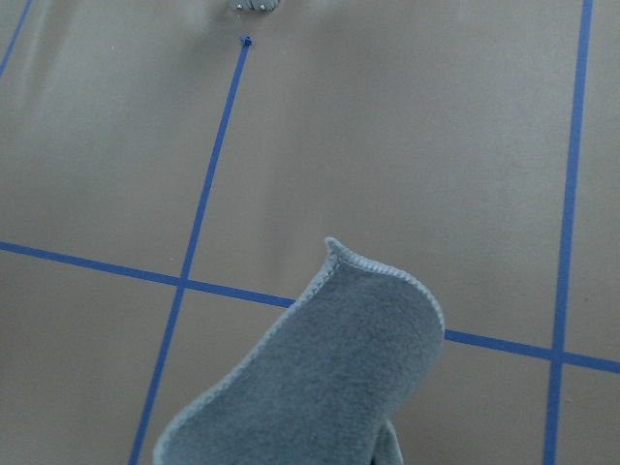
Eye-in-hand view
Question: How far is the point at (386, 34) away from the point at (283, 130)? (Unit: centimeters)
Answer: 17.4

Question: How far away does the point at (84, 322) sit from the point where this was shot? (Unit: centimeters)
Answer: 53.2

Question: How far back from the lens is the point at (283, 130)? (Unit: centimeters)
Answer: 54.6

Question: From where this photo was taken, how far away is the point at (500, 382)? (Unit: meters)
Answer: 0.418

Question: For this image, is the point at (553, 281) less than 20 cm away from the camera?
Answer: No

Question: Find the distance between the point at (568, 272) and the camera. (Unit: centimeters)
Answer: 43.1

